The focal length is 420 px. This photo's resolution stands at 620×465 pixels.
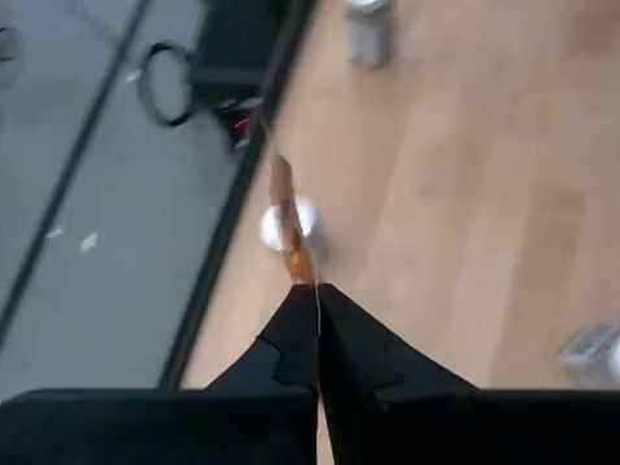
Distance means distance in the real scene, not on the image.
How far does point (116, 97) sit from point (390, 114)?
1.532 meters

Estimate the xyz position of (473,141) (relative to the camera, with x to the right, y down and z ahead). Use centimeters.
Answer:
(17.9, -10.0, 47.8)

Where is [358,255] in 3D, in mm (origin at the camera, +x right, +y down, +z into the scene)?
(52, 25, 465)

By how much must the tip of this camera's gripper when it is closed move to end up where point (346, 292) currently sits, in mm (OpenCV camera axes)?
(38, 45, 347)

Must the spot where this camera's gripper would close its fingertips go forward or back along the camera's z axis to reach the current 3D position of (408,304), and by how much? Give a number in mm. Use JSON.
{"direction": "forward", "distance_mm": 333}

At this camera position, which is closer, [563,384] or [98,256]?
[563,384]

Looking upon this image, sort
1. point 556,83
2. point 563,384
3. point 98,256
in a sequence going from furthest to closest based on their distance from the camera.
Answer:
1. point 98,256
2. point 556,83
3. point 563,384

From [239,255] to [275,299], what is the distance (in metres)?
0.069

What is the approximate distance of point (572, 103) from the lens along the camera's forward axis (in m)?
0.470

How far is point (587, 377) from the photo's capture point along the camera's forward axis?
36.7 cm

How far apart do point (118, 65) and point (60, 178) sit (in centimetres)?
54.4

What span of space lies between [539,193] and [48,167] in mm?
1792

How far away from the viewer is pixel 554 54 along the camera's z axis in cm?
48.9

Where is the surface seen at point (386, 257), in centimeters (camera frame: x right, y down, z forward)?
(8.1, 2.7, 46.0)

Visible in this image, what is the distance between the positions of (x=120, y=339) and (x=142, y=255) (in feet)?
0.981

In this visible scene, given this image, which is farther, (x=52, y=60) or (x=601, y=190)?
(x=52, y=60)

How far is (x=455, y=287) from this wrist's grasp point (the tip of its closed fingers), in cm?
36.2

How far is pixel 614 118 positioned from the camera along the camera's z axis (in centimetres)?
45.9

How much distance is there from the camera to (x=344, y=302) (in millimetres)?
93

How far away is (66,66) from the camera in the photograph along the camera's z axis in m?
1.778

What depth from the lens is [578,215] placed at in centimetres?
43.9

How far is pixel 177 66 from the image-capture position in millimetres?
1604

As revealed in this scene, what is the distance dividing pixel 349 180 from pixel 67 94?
1.741 metres

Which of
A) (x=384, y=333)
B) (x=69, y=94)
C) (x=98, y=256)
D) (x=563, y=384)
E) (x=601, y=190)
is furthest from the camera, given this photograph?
(x=69, y=94)

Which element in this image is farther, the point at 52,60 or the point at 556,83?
the point at 52,60

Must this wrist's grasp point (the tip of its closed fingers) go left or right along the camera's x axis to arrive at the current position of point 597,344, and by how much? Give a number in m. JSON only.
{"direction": "right", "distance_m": 0.226}

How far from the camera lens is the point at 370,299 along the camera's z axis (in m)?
0.450
